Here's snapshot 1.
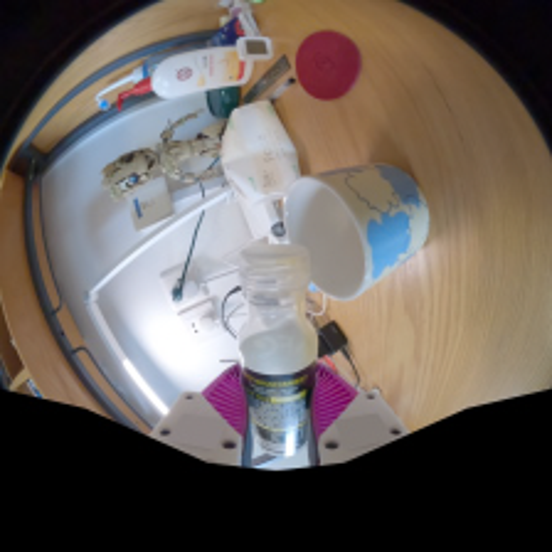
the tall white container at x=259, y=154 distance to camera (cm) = 23.0
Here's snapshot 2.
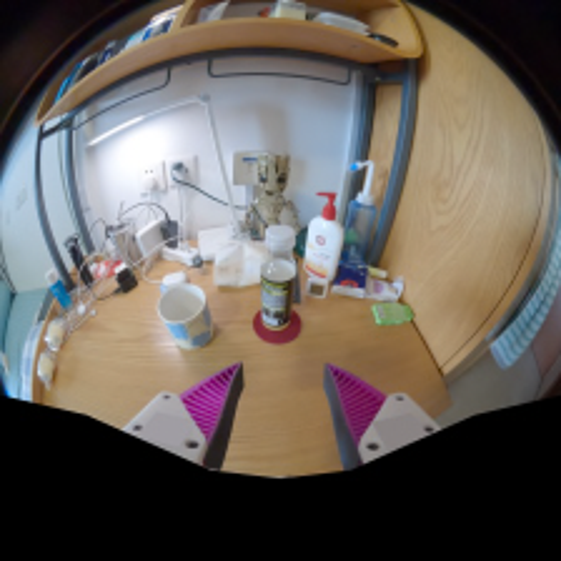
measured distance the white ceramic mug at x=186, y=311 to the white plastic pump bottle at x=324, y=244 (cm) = 29.3
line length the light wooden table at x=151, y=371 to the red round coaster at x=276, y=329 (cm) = 23.8
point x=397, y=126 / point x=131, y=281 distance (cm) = 71.5
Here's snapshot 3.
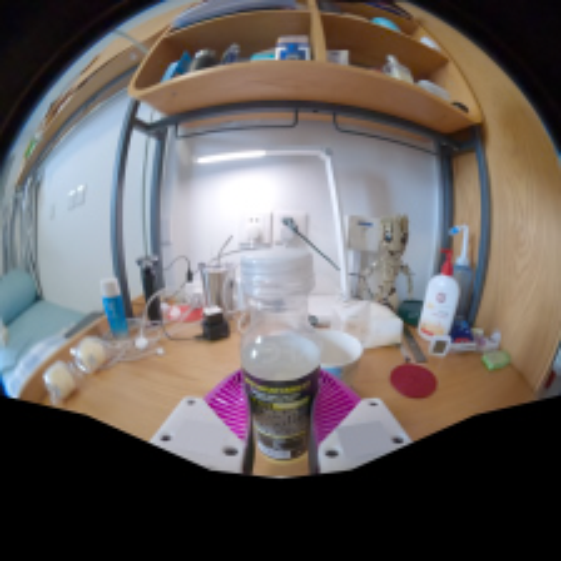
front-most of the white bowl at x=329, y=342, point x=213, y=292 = white bowl at x=329, y=342
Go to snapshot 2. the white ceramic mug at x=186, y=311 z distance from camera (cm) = 37.1
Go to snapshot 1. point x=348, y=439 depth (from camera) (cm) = 6.1
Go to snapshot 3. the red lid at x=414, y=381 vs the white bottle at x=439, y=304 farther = white bottle
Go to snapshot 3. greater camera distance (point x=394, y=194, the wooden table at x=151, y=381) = point x=394, y=194
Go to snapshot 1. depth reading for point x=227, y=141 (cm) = 22.2
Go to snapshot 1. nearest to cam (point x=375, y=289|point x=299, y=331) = point x=299, y=331
